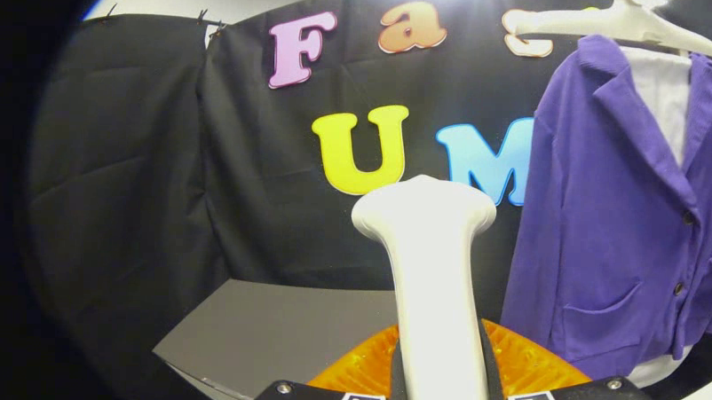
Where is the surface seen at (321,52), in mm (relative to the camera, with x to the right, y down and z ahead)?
(-154, -548, 834)

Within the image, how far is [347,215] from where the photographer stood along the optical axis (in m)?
0.92

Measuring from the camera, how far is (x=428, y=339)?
0.320ft

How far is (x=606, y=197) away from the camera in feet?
0.77

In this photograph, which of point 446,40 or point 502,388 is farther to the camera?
point 446,40

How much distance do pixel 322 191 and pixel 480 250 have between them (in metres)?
0.55

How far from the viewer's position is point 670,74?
0.15 meters

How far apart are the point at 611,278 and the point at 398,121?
745 mm

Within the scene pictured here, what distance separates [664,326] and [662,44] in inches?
19.71

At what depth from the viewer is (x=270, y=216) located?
0.96m

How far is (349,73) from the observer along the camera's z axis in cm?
83.5

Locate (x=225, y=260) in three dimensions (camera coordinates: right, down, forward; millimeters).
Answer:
(-529, 258, 1003)

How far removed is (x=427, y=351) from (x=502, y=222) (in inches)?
32.25

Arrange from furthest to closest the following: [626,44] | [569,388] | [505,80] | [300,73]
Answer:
1. [300,73]
2. [505,80]
3. [626,44]
4. [569,388]

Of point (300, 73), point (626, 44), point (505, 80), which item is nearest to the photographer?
point (626, 44)

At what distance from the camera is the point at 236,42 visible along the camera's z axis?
2.856ft

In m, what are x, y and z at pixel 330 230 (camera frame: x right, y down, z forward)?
(-0.086, 0.112, 0.937)

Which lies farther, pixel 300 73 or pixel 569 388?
pixel 300 73

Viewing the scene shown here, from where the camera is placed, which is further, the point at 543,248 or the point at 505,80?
the point at 505,80

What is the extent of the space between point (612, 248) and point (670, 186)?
12.2cm

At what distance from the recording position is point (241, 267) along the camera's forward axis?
1.02 meters

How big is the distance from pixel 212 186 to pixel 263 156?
0.827 feet

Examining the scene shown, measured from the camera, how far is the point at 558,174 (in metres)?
0.26
